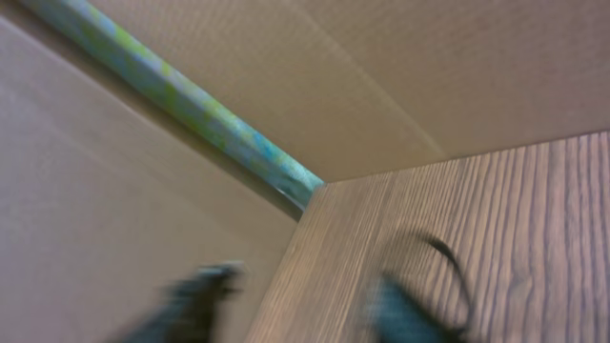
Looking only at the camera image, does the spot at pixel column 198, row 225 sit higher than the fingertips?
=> yes
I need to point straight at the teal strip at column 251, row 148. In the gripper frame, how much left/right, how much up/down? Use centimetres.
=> left 8.2, down 9.7
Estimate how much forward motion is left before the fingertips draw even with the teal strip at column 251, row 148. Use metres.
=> 0.377
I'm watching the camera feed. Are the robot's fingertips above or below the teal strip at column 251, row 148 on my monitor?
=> below
